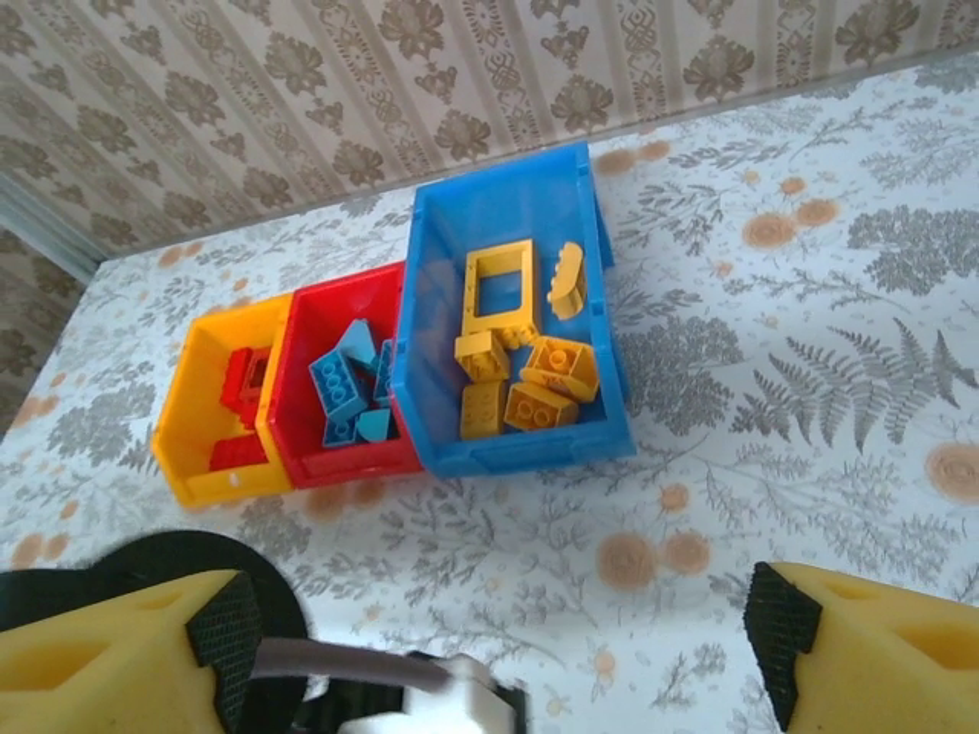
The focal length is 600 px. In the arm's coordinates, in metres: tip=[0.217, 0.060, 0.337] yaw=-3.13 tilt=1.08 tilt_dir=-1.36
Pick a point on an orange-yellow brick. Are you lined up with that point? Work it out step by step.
Orange-yellow brick: pixel (536, 409)
Spot straight below the gripper: (693, 726)
Gap right in the image: about -0.074 m
Gap up in the image: about 0.213 m
Image right, in the arm's axes = (cos(yaw), sin(yaw)) = (cos(-3.13), sin(-3.13)) = (-1.000, -0.012)
Image up, in the arm's axes = (-sin(yaw), cos(yaw)) = (0.012, -1.000)
Move = gap right * image right + gap up * image up = -0.074 * (-1.000, -0.012) + 0.213 * (0.012, -1.000) = (0.077, -0.212) m
Target = tip + move = (0.217, 0.060) + (0.077, -0.212) = (0.294, -0.152) m
Length of the move = sqrt(0.077^2 + (-0.212)^2) = 0.226 m
Lined up (within 0.02 m)? 0.226 >= 0.02, so no
